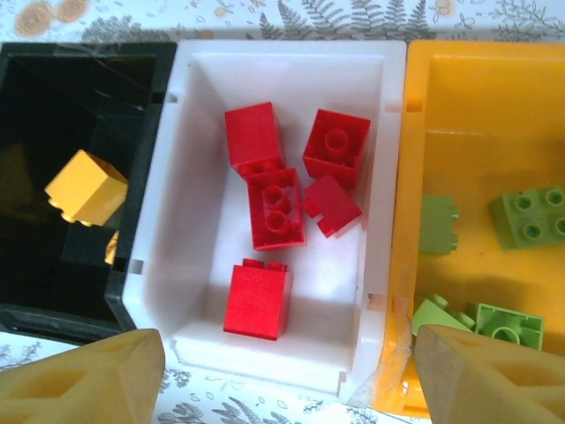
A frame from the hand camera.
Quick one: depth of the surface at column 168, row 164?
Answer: 6.9 inches
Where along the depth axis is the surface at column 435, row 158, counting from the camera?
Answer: 8.8 inches
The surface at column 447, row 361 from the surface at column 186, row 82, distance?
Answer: 6.8 inches
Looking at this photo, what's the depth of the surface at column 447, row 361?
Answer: 3.0 inches
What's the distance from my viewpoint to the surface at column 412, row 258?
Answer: 5.6 inches
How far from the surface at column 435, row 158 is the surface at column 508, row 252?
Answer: 2.8 inches
